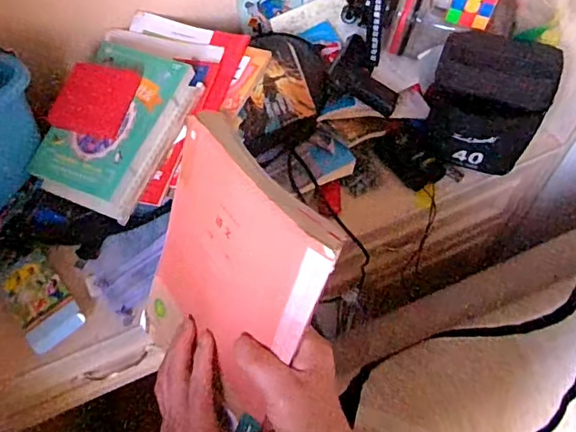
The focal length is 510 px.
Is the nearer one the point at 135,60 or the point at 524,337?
the point at 524,337

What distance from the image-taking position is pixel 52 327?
641mm

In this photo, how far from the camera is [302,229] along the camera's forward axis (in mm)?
323

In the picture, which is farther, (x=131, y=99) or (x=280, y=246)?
(x=131, y=99)

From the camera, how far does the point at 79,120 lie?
0.671m

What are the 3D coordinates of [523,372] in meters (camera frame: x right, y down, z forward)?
(0.256, 0.170, 0.578)

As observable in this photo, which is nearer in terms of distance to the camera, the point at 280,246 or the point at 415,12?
the point at 280,246

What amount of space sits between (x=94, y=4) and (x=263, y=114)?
0.971 feet

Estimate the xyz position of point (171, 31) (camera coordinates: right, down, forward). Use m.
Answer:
(-0.176, -0.278, 0.738)

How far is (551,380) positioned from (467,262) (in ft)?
1.255

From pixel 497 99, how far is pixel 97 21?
0.572m

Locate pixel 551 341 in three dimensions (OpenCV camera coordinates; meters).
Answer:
(0.288, 0.137, 0.579)

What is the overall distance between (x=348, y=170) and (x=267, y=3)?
312mm

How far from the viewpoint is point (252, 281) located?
1.237 feet

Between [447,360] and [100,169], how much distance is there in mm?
478

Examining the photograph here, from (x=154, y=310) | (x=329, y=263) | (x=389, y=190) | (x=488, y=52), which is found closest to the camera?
(x=329, y=263)

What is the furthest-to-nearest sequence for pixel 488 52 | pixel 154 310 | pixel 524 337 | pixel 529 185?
pixel 529 185 → pixel 488 52 → pixel 524 337 → pixel 154 310

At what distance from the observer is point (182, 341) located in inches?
17.69

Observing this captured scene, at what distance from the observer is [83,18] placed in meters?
0.706

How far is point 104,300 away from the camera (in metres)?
0.664

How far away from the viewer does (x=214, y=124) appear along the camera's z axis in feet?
1.300

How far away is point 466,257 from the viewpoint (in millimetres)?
950

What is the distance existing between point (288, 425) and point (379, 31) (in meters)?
0.585
